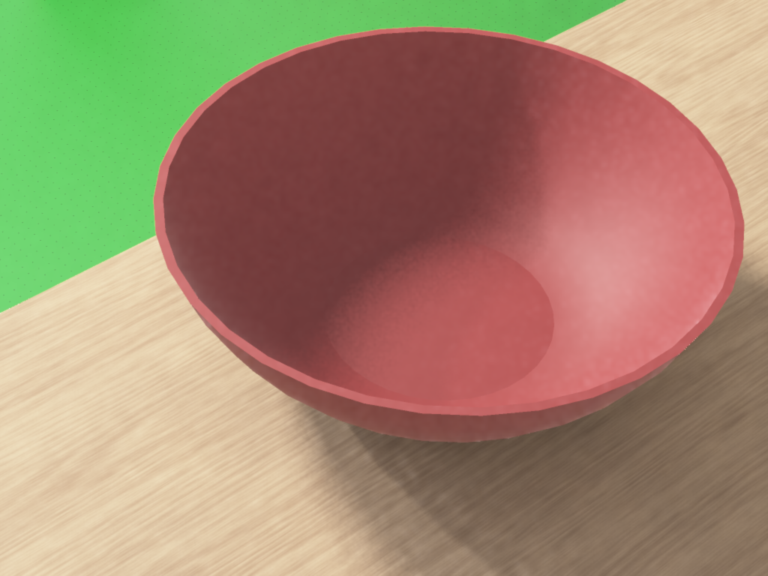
### the depth at point (x=151, y=265)? Use meters. Leave out the unit.
0.533

### the depth at the bowl @ (x=448, y=229)? Use meters. Leave out the unit.
0.545

### the depth at point (x=446, y=16)? Use meters. Leave out the unit.
1.975

